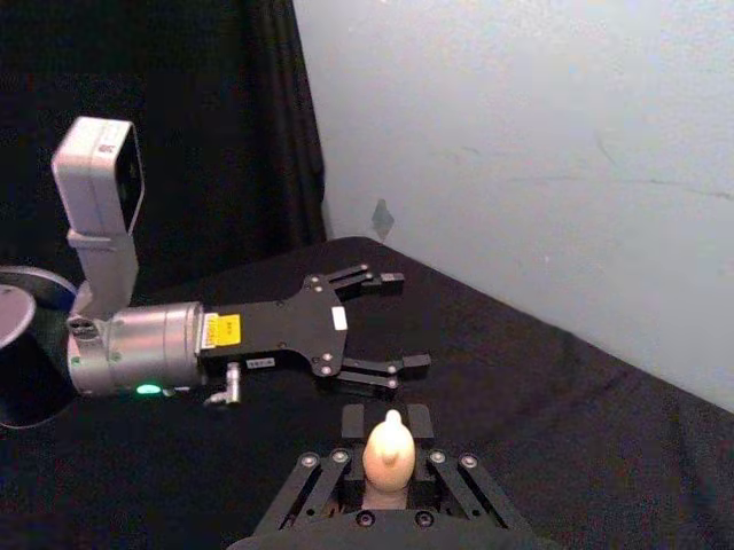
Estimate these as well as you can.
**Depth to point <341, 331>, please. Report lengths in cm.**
30.0 cm.

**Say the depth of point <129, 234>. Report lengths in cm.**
21.2 cm.

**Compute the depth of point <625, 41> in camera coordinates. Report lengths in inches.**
14.2 in.

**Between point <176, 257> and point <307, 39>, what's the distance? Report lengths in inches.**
18.6 in.

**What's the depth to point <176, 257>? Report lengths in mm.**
871 mm.

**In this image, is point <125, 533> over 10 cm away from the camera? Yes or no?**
Yes.

